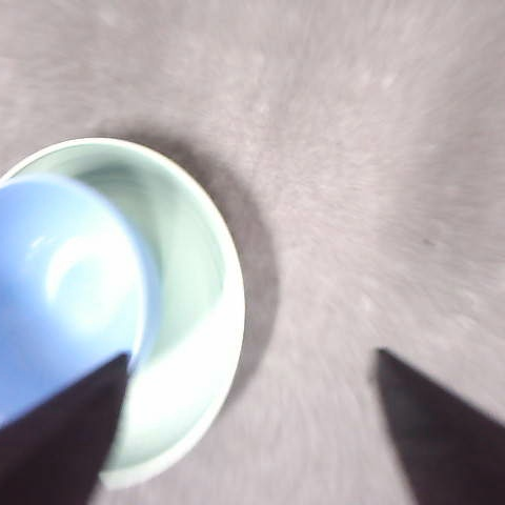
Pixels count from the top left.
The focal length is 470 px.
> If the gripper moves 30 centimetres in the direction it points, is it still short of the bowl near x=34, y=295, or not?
no
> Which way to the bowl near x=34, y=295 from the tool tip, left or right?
left
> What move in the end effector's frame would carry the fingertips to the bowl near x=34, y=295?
left 13.6 centimetres / down 6.1 centimetres / forward 16.3 centimetres
